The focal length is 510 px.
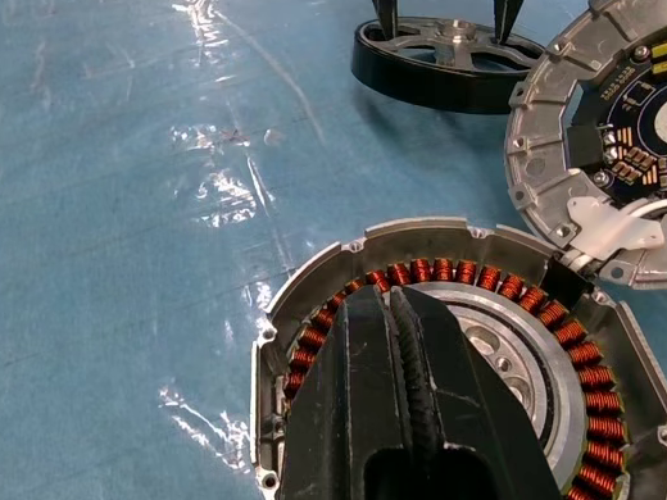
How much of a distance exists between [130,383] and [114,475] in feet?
0.085

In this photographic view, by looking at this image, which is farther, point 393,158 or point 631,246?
point 393,158

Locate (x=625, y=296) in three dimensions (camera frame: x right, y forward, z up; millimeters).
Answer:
(93, 164, -15)

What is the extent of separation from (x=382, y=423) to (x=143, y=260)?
14.0 centimetres

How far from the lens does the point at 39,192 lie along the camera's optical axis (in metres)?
0.206

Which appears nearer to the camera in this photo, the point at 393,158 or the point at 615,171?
the point at 615,171

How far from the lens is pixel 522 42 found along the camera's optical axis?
216mm

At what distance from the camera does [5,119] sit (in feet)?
0.791

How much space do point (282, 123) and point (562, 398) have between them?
0.159 metres

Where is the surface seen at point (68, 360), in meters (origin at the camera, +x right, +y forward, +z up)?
(-0.083, 0.157, -0.035)

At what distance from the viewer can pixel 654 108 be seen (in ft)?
0.455

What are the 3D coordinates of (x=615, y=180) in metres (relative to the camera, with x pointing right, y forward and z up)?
(0.077, 0.140, 0.019)

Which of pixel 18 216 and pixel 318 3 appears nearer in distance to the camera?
pixel 18 216

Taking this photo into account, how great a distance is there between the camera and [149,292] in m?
0.171

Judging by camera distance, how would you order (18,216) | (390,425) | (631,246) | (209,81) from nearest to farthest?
1. (390,425)
2. (631,246)
3. (18,216)
4. (209,81)

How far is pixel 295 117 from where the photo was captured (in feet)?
0.744

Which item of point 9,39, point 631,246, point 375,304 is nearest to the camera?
point 375,304

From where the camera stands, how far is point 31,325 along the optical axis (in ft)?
0.546

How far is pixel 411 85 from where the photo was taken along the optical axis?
188 mm

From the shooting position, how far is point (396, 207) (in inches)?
7.45

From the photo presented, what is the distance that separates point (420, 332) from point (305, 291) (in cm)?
6.1

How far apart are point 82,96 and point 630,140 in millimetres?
235

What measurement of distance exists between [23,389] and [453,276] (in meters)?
0.133
